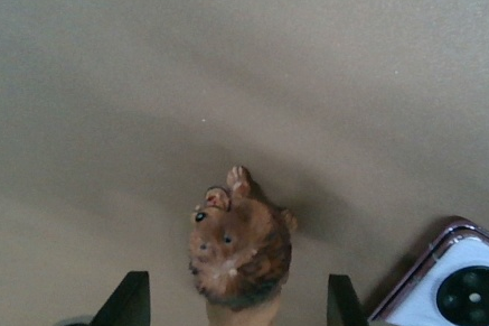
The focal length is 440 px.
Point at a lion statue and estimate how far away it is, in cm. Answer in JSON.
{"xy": [240, 266], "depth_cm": 12.4}
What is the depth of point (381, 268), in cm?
19.7
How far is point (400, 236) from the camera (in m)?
0.191
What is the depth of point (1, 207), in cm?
21.9
